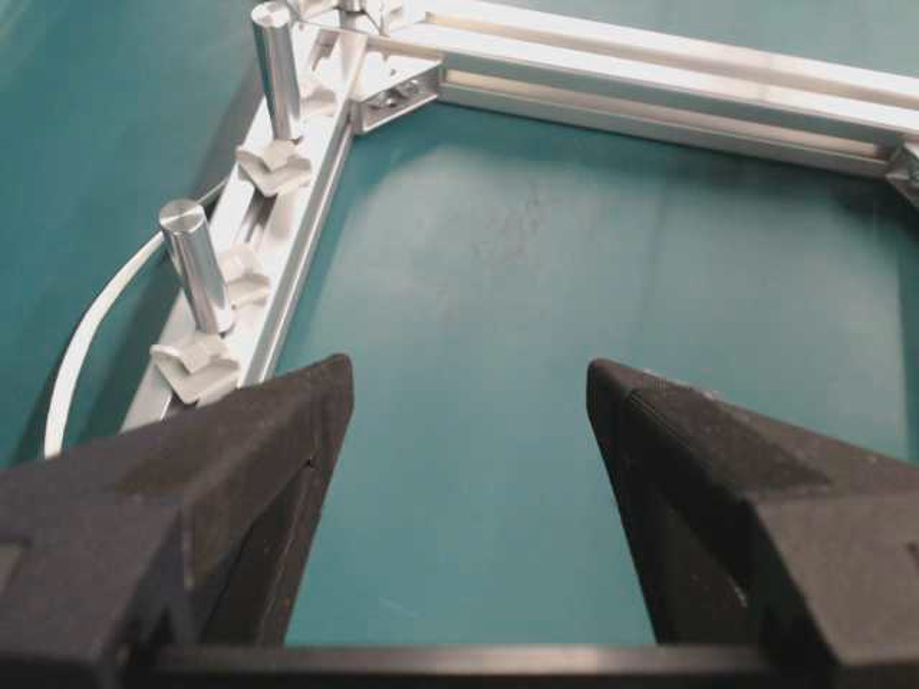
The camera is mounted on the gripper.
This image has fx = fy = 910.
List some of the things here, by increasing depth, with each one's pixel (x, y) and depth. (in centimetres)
1. silver metal cylinder: [184, 227]; 23.8 cm
2. gray plastic clip: [200, 368]; 26.6 cm
3. silver metal cylinder: [272, 20]; 28.1 cm
4. gray plastic clip: [247, 283]; 28.7 cm
5. white cable: [69, 369]; 29.7 cm
6. gray plastic clip: [274, 168]; 31.1 cm
7. metal corner bracket: [362, 66]; 35.3 cm

